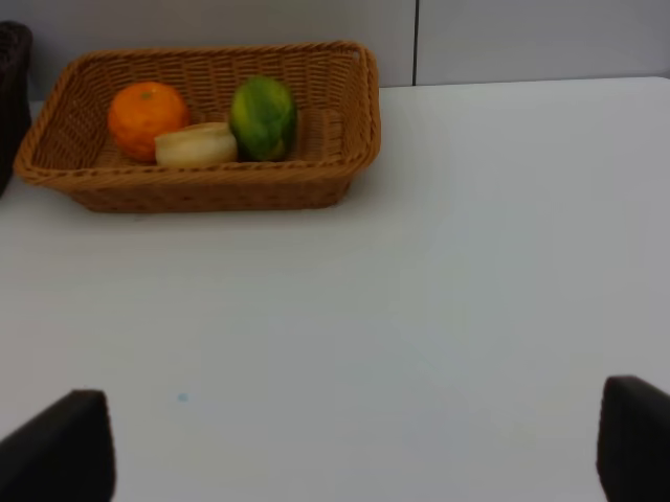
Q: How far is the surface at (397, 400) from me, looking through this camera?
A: roughly 16.6 inches
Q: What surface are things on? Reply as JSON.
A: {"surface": "table", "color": "white"}
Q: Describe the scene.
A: A brown woven basket sits near the back of a mostly empty white table. It holds a round orange item, a pale yellowish piece and a green rounded item that look like fruit or vegetables. Dark gripper fingers show at the bottom left and right corners.
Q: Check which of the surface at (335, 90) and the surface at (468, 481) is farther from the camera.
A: the surface at (335, 90)
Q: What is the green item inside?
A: A brown woven basket
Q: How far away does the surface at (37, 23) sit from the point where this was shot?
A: roughly 25.2 inches
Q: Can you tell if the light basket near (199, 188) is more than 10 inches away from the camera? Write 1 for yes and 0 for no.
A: 1
